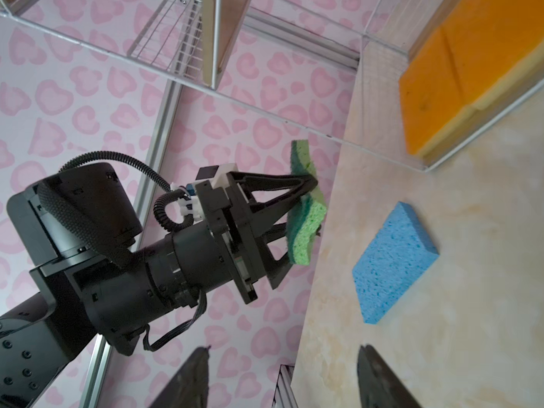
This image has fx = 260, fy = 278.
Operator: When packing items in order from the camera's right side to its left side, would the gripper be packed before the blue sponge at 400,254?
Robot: No
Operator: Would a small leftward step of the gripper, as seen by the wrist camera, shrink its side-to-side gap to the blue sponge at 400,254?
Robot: No
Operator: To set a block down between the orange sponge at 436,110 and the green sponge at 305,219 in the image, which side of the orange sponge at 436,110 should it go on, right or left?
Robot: Left
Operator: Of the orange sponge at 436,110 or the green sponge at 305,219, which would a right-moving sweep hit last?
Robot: The orange sponge
